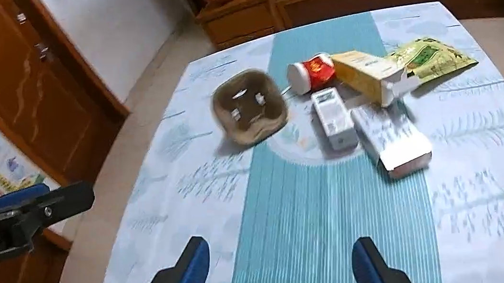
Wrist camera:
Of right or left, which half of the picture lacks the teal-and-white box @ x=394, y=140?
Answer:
left
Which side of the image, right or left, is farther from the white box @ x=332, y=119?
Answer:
left
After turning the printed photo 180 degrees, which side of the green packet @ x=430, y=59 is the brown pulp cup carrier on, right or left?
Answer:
right
